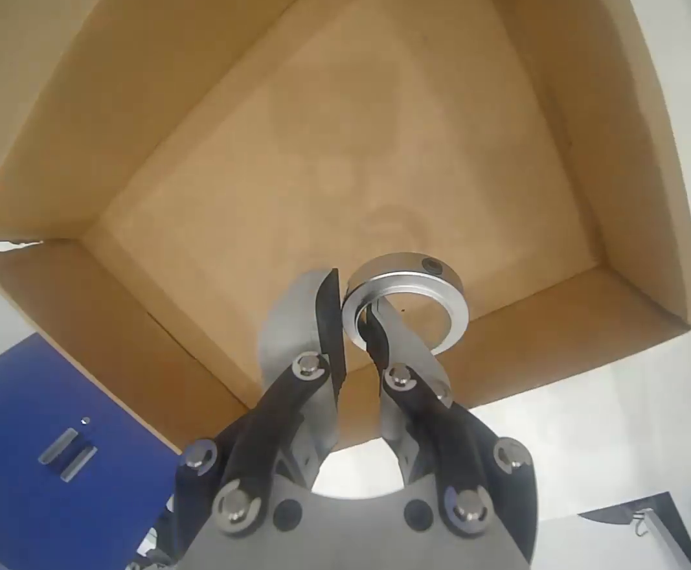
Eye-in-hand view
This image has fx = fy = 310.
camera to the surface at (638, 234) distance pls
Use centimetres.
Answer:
12.4
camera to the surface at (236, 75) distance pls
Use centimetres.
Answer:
17.1
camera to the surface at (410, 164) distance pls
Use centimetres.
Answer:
17.1
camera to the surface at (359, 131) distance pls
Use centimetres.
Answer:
16.9
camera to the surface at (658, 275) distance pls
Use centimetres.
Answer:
12.3
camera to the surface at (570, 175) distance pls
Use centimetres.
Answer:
15.3
